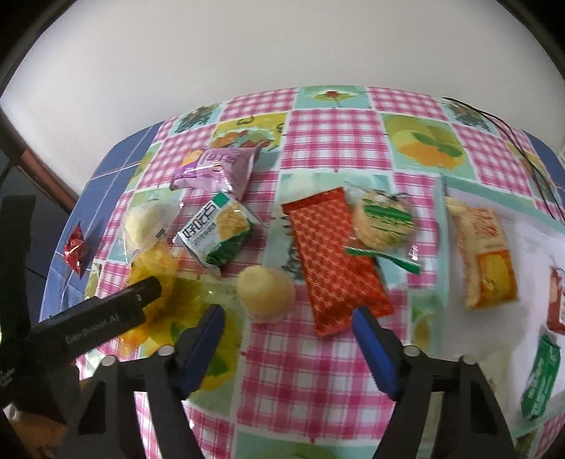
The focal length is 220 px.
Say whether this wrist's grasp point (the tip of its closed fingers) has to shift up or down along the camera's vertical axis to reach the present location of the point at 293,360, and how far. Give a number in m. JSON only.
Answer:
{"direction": "down", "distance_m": 0.047}

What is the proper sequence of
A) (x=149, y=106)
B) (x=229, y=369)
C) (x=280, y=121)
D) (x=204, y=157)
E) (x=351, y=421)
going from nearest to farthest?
(x=351, y=421) → (x=229, y=369) → (x=204, y=157) → (x=280, y=121) → (x=149, y=106)

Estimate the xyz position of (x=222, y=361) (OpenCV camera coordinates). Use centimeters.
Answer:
(-5.2, 9.2, 15.6)

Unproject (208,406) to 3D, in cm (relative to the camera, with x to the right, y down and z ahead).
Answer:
(-6.5, 13.2, 13.8)

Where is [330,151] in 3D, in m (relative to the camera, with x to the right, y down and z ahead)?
(0.050, -0.108, 0.223)

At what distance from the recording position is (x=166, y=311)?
0.185 m

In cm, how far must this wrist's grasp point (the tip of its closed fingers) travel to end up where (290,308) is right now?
3.8

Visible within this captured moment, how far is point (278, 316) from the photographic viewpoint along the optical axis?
16.4 centimetres

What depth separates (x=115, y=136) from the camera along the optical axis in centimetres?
44.7

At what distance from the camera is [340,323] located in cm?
14.6

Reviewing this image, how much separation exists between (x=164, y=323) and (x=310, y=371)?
14.4 cm

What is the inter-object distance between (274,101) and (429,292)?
337mm

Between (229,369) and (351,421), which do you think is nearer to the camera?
(351,421)

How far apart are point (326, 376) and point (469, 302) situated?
12.2 centimetres

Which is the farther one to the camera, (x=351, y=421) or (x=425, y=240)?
(x=425, y=240)

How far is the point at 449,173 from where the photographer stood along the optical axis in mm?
183

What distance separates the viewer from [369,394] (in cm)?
12.4

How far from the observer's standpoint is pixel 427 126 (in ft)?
0.709

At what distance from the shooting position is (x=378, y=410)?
0.117 meters

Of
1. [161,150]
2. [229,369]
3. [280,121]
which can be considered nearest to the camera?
[229,369]

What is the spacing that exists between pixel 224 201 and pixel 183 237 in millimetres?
52

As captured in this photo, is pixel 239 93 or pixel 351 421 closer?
pixel 351 421

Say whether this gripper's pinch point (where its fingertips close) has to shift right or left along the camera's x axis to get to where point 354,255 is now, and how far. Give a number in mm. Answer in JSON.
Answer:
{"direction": "right", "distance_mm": 51}

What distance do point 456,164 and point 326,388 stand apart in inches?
10.66

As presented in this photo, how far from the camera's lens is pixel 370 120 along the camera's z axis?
23.5 cm

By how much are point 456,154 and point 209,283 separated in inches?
12.52

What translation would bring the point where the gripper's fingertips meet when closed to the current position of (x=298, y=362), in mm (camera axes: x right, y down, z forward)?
(8, 48, 17)
